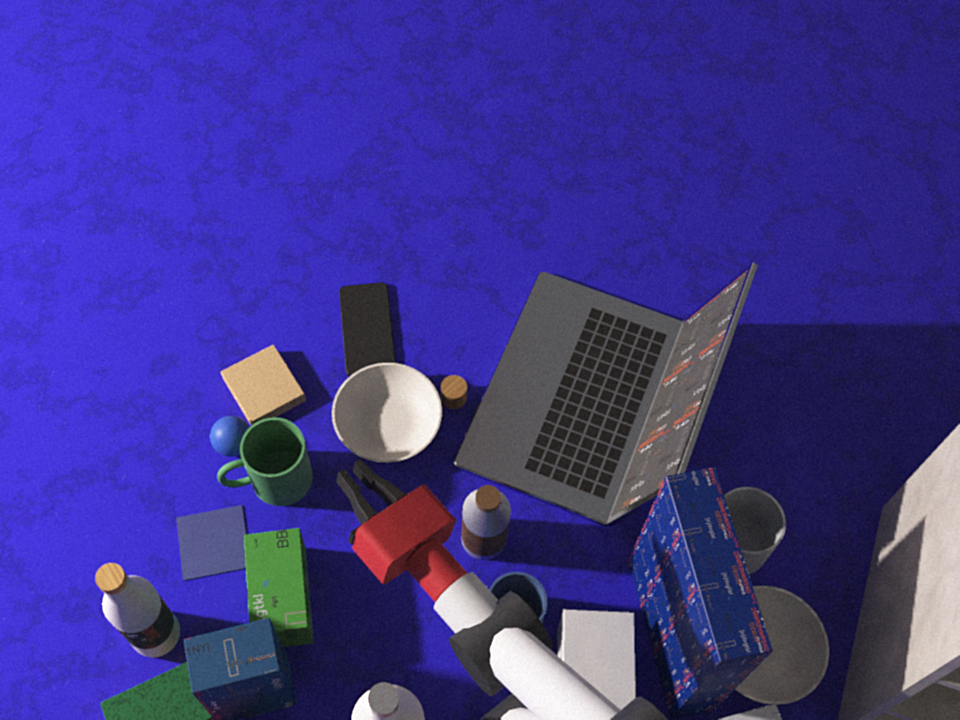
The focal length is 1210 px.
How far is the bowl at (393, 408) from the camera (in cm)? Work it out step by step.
Actual size ~ 14.2 cm
Endpoints: (338, 436), (434, 388)
Apparent size = sqrt((434 - 338)**2 + (436 - 388)**2) = 107 px
Distance from the camera = focal length * actual size / apparent size = 1210 * 14.2 / 107 = 160.6 cm
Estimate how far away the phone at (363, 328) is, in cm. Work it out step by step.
Actual size ~ 6.8 cm
Endpoints: (342, 331), (391, 326)
Apparent size = sqrt((391 - 342)**2 + (331 - 326)**2) = 49 px
Distance from the camera = focal length * actual size / apparent size = 1210 * 6.8 / 49 = 167.9 cm
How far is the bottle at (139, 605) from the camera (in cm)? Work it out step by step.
Actual size ~ 5.8 cm
Endpoints: (114, 626), (156, 591)
Apparent size = sqrt((156 - 114)**2 + (626 - 591)**2) = 55 px
Distance from the camera = focal length * actual size / apparent size = 1210 * 5.8 / 55 = 127.6 cm
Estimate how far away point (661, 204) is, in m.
1.801
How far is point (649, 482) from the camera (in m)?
1.469
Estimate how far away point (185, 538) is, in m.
1.541
